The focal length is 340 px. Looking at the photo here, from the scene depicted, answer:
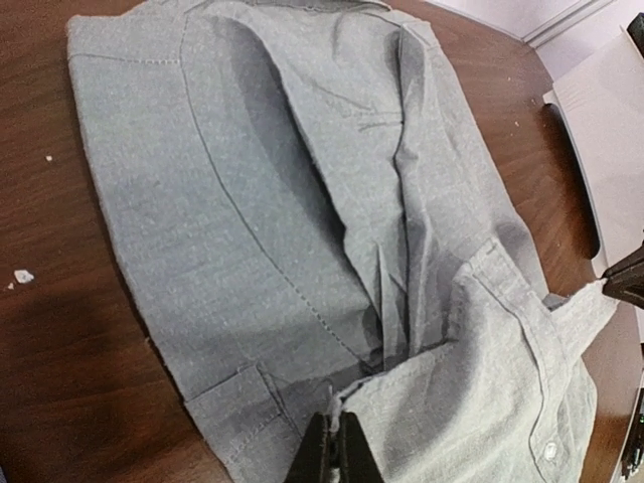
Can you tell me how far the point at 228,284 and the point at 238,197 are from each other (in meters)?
0.03

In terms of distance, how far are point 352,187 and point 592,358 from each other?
36.5 centimetres

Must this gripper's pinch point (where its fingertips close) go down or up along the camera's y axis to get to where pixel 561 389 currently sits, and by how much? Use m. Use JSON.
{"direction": "down", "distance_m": 0.022}

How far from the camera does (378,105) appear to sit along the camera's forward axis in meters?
0.17

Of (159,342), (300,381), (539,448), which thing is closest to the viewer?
(159,342)

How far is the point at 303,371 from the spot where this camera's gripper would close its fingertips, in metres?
0.04

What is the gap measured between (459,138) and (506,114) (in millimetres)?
147

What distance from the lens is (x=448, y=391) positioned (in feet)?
0.41

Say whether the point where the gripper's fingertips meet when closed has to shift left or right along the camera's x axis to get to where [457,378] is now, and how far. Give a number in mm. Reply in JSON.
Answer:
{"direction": "right", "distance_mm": 50}

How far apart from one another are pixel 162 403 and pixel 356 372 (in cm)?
7.9

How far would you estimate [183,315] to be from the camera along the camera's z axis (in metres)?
0.11

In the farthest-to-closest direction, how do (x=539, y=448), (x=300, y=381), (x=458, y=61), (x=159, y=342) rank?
(x=458, y=61) → (x=539, y=448) → (x=300, y=381) → (x=159, y=342)

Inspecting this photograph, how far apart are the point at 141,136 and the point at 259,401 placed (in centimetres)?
10.8

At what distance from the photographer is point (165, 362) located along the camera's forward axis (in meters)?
0.10

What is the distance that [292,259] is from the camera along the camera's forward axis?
13.3 centimetres

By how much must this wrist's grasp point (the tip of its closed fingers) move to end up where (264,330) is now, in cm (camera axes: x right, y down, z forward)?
(-2.6, -2.4, 2.9)

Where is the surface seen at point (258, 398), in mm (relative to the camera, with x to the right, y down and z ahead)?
(-27, 54, 115)

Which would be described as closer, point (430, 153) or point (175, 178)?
point (175, 178)

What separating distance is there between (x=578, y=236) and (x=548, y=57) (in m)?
0.41

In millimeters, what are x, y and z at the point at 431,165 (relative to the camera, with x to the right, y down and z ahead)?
(56, -48, 177)

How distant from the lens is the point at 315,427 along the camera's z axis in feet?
0.27

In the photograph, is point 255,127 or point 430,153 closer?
point 255,127

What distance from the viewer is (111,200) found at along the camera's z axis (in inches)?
3.87

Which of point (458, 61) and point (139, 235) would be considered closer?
point (139, 235)

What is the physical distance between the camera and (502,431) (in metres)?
0.13

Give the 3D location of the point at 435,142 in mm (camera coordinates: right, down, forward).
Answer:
(60, -63, 182)

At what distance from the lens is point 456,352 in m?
0.13
